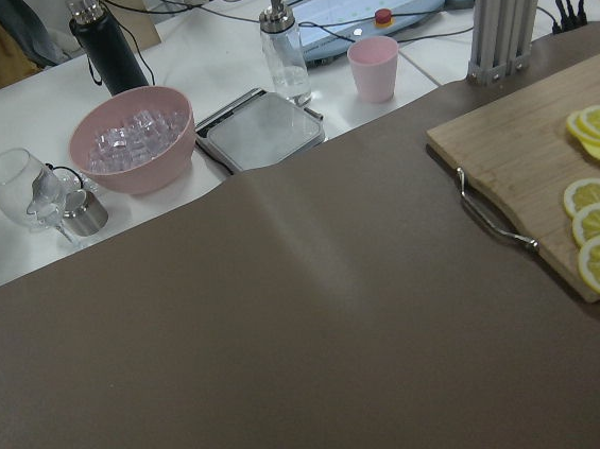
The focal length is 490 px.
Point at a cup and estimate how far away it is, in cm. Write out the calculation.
Position in the image: (372, 55)
Edge pixels: (372, 36), (372, 102)
Apparent size = 102 - 36 = 66 px
Real size ≈ 9.9 cm
Distance from the camera = focal length * real size / apparent size = 490 * 9.9 / 66 = 73.5 cm
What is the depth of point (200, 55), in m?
0.999
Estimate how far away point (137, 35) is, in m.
1.042
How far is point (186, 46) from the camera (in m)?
1.037
